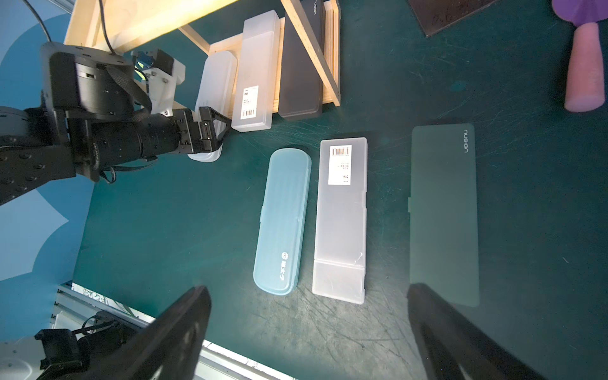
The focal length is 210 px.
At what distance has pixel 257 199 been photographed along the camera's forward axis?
1.286 ft

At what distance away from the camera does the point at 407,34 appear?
1.112 feet

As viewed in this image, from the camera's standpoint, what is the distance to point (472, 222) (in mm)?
248

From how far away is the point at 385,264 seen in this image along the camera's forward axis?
293 mm

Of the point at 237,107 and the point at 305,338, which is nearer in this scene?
the point at 305,338

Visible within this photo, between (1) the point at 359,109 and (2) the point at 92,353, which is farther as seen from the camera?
(2) the point at 92,353

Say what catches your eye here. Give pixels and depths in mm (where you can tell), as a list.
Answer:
- clear case (216, 82)
- frosted case (255, 75): 387 mm
- black case (301, 72): 353 mm

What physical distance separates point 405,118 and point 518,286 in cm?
23.0

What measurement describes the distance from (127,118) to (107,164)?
0.185ft

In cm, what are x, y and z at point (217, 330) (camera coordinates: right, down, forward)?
(-15.3, 24.9, 37.6)

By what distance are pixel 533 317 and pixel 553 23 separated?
333mm

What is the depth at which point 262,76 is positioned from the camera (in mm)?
378

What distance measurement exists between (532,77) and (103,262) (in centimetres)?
89.9

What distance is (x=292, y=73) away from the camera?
0.360 m

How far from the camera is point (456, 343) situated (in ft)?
0.218

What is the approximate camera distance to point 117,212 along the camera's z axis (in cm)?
55.7

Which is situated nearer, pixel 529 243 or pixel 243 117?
pixel 529 243

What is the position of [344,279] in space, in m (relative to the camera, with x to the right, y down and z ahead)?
(0.055, 0.125, 0.286)
